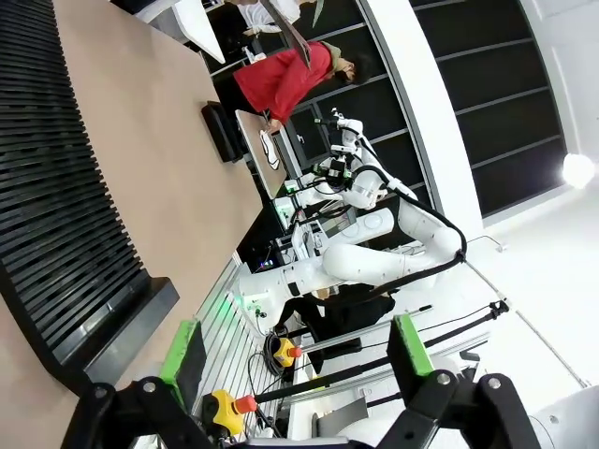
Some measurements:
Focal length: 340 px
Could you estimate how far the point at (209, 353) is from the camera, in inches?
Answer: Roughly 29.5 in from the viewpoint.
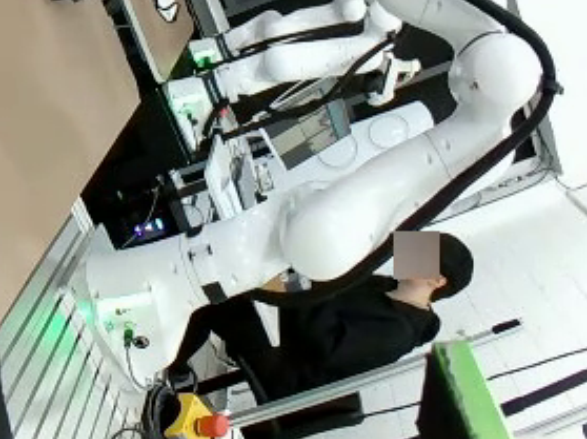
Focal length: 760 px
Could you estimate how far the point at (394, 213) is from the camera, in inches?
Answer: Roughly 39.9 in from the viewpoint.
